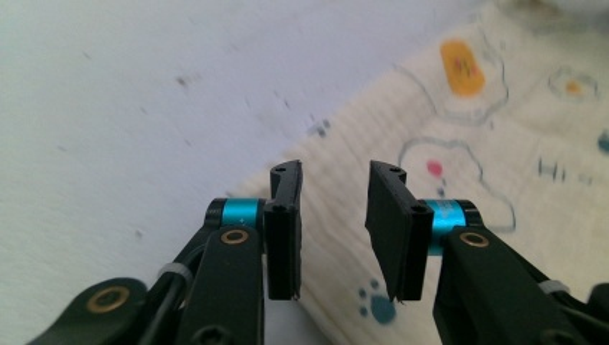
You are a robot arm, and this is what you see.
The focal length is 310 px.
**If I'm looking through this camera, how far away is the point at x=224, y=214?
A) 8.1 cm B) 4.4 cm**
A

**If I'm looking through this camera, how far away is the point at x=593, y=183?
A) 71.0 cm B) 34.1 cm C) 16.4 cm D) 7.9 cm**
C

**If I'm looking through this camera, how far away is the point at x=275, y=128?
A) 16.1 cm B) 8.6 cm**
A

**If I'm looking through this camera, how far away is the point at x=435, y=226?
A) 80.2 cm B) 36.7 cm C) 16.8 cm D) 7.7 cm**
D

**If I'm looking through this camera, how far away is the point at x=168, y=33?
A) 13.2 cm B) 19.4 cm C) 28.5 cm D) 9.0 cm**
B

**If I'm looking through this camera, how far away is the point at x=435, y=52?
A) 21.2 cm B) 12.1 cm**
A

